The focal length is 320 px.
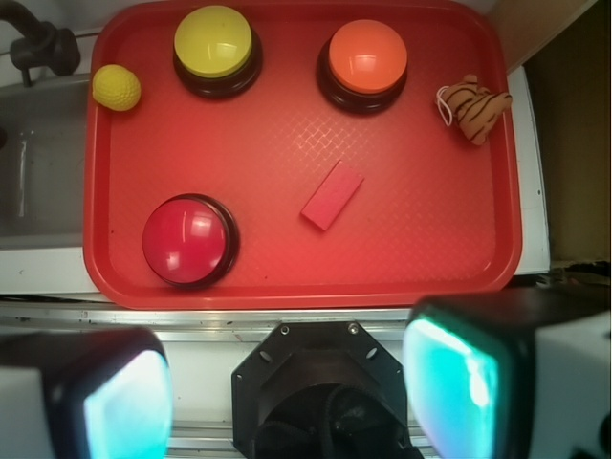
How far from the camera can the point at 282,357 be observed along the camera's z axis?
267 millimetres

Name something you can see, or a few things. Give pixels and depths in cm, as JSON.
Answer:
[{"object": "striped tiger toy", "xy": [471, 108], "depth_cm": 27.1}, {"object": "red button", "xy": [190, 241], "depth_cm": 26.1}, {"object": "yellow ball", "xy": [116, 86], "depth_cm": 27.0}, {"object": "yellow button", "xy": [215, 50], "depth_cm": 26.8}, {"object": "orange button", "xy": [362, 65], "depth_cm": 26.7}, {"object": "red tray", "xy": [286, 278], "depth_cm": 29.2}]

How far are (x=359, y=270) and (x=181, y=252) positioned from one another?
0.158 meters

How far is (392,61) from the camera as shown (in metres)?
0.267

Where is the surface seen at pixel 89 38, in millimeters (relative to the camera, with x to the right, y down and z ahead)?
(-211, -205, 306)

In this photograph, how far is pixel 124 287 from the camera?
28.6 cm

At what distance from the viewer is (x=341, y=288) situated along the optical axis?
28.7cm

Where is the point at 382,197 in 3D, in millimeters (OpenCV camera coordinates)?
(87, -34, 296)

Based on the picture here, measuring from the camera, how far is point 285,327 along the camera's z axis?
10.71 inches

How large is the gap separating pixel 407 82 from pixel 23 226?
1.336 ft

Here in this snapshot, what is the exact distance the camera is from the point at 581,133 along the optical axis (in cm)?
26.5

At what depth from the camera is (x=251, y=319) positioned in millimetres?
286

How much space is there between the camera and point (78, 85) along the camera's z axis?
303 mm

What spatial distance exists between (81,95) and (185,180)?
0.144 m

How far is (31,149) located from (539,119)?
0.522 m
